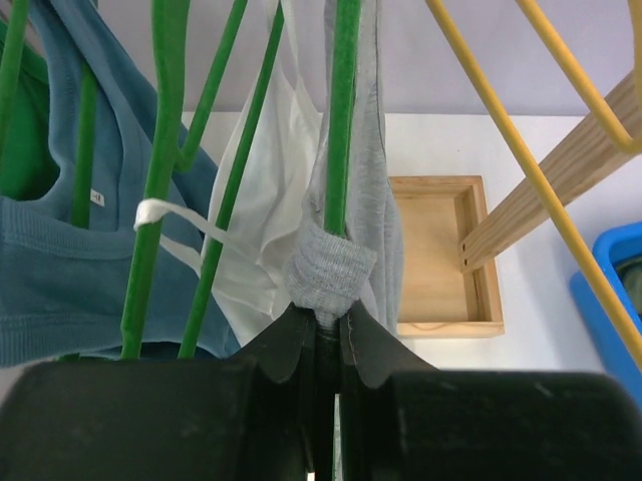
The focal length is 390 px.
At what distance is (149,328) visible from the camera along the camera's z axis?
246 mm

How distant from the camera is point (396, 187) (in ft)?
1.979

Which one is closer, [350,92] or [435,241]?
[350,92]

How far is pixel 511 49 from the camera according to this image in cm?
57.5

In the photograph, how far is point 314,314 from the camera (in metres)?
0.108

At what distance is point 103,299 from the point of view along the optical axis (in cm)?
21.1

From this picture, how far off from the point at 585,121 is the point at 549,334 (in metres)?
0.367

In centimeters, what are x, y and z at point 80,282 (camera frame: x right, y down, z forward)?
(-12.3, 2.0, 19.4)

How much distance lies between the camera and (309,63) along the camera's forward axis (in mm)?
604

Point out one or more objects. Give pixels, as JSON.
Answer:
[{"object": "thin bright green wire hanger", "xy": [341, 109]}]

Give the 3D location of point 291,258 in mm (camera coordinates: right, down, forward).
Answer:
(-10, 5, 115)

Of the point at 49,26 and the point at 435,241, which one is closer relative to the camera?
the point at 49,26

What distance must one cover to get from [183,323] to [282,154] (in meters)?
0.151

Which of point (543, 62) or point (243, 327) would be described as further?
point (543, 62)

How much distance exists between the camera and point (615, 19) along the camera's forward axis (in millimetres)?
526

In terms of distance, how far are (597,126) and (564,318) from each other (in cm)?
37.7

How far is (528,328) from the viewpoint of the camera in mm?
568

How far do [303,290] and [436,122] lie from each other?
2.152 ft
